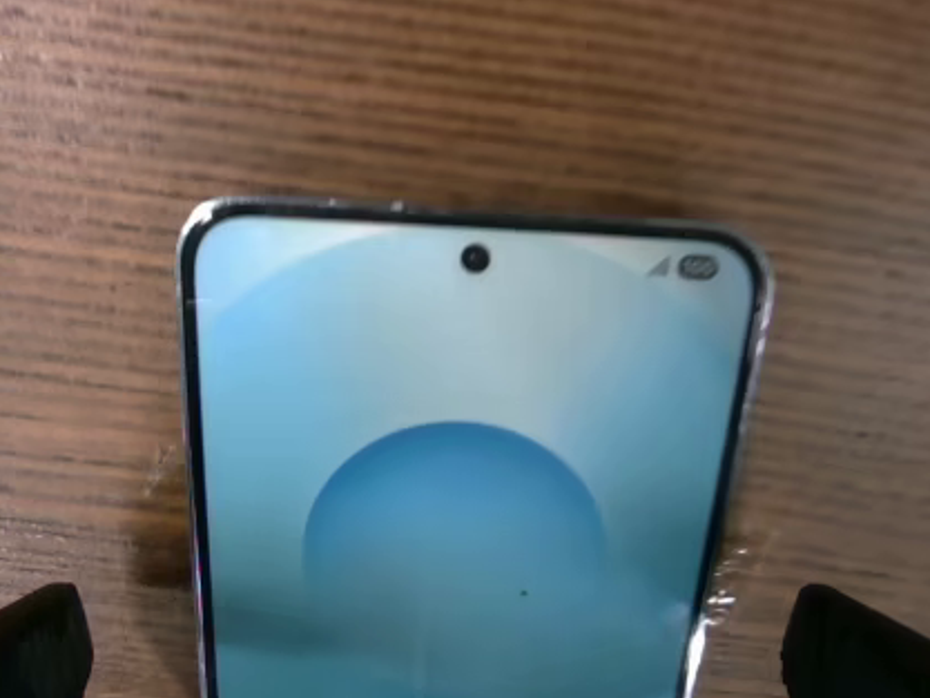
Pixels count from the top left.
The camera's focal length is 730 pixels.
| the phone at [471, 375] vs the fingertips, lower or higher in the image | Higher |
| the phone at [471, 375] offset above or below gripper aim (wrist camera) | Up 32 mm |
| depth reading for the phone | 90 mm |
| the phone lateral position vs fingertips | Right 4 mm |
